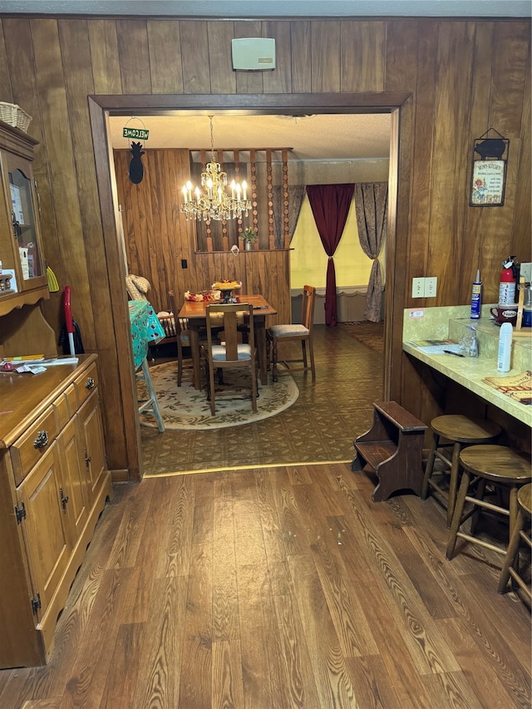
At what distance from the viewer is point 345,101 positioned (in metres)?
2.45

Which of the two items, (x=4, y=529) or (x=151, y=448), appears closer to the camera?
(x=4, y=529)

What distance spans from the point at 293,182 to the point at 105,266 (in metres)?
5.16

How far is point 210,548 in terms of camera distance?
2188 millimetres

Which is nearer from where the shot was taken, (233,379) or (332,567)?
(332,567)

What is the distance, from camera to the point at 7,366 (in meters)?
2.16

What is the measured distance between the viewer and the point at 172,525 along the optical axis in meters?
2.37

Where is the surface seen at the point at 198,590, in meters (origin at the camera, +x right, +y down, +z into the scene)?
(-0.28, 0.98, 1.92)

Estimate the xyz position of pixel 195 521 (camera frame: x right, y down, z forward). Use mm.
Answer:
(-365, 867, 2396)

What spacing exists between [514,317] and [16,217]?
2.52 meters

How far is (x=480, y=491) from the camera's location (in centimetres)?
226

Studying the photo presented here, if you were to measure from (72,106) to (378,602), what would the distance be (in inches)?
106

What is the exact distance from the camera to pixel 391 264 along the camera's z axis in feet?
8.91

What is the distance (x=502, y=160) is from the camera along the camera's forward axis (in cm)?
262

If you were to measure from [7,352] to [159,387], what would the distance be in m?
2.25

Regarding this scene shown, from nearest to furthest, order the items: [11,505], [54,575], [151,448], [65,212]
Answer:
1. [11,505]
2. [54,575]
3. [65,212]
4. [151,448]

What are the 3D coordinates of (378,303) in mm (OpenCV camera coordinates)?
(1800, -810, 7379)

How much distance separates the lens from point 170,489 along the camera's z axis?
2713 millimetres

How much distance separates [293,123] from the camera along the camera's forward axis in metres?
4.70

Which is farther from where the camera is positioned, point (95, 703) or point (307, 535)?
point (307, 535)

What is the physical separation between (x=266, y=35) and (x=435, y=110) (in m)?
0.99

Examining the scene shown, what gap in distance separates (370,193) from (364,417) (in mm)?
4684

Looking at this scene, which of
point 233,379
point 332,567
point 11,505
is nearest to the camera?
point 11,505
